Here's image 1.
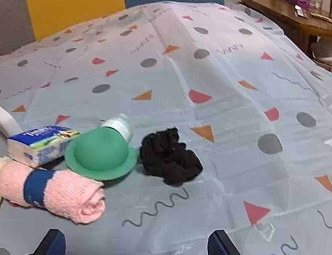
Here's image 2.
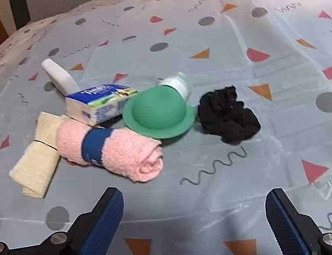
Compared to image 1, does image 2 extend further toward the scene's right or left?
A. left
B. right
A
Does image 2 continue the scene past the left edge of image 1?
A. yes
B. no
A
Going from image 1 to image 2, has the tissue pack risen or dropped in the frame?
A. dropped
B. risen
B
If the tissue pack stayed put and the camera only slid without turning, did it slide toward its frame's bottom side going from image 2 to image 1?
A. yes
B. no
B
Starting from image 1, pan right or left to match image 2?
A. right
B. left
B
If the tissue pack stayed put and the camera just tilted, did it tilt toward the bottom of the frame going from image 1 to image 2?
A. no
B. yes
B
